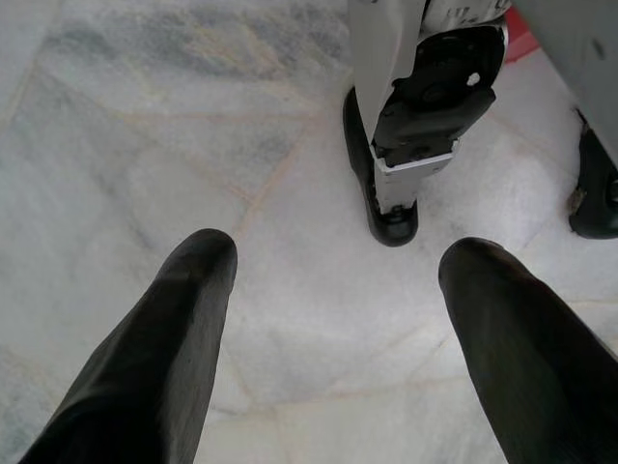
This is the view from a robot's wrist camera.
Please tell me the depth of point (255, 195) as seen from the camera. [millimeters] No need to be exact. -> approx. 506 mm
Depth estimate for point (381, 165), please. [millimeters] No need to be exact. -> approx. 297 mm
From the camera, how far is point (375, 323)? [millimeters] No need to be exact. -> approx. 543 mm
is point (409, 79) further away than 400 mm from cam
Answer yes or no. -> no
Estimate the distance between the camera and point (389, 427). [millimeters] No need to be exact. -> approx. 573 mm
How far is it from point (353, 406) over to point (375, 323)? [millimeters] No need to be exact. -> approx. 132 mm
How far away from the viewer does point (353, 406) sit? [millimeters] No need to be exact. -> approx. 568 mm
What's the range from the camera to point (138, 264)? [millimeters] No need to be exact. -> approx. 534 mm
